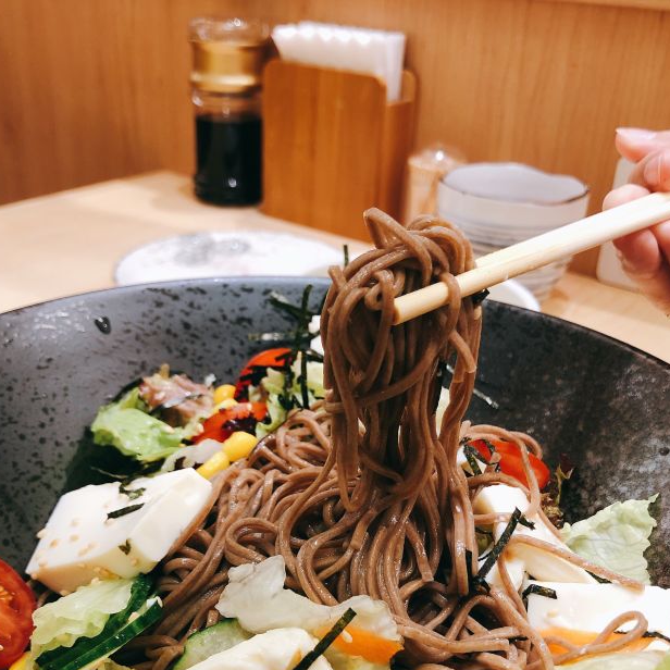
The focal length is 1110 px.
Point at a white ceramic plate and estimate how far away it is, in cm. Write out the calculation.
Location: (226, 257)
Opposite edges: (118, 263), (342, 252)
Size in pixels = √((342 - 118)² + (263 - 252)²) = 224 px
Physical size ≈ 13.1 cm
Distance from the camera = focal length × physical size / size in pixels = 1110 × 13.1 / 224 = 64.9 cm
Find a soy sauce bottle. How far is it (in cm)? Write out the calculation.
Location: (228, 109)
Opposite edges: (226, 20), (228, 205)
Size in pixels = √((228 - 226)² + (205 - 20)²) = 185 px
Physical size ≈ 12.7 cm
Distance from the camera = focal length × physical size / size in pixels = 1110 × 12.7 / 185 = 76.2 cm
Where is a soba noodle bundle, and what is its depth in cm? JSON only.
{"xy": [385, 493], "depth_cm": 38.6}
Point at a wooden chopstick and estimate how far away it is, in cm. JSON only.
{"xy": [563, 243], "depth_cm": 36.5}
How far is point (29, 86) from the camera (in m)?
1.037
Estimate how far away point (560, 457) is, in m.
0.446
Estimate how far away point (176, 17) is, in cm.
83.9
